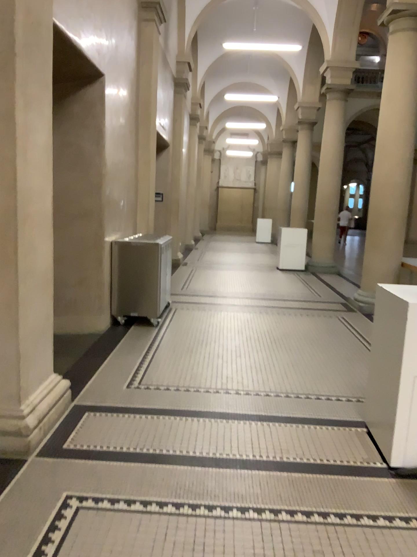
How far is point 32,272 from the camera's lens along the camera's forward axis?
273cm

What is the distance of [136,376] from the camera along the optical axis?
3965mm

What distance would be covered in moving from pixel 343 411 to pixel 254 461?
3.33ft

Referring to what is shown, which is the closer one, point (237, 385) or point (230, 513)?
point (230, 513)

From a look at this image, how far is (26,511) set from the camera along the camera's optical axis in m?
2.20

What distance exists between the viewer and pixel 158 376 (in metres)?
3.99

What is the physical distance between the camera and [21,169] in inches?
101

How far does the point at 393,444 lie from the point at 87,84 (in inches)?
168

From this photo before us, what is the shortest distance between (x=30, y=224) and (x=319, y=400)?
2.45 meters

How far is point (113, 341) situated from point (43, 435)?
2097mm

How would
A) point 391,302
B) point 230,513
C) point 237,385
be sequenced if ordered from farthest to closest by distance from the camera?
1. point 237,385
2. point 391,302
3. point 230,513

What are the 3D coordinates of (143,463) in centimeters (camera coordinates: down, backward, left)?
(106, -265, 37)

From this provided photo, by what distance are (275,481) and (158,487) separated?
633 millimetres

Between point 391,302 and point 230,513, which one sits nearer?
point 230,513

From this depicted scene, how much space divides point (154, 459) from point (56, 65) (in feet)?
11.1

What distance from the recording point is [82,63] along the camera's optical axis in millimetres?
4266

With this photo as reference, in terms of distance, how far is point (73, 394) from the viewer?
3.56 meters

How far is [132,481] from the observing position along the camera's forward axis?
248 centimetres

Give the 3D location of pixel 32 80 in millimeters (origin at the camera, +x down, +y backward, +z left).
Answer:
(-1118, -2658, 1008)

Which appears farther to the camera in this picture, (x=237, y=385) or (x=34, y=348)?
(x=237, y=385)

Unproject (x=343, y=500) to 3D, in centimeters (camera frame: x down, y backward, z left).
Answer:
(114, -239, -69)

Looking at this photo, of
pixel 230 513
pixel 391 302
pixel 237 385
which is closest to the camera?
pixel 230 513

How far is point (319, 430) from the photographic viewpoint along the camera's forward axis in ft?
10.2
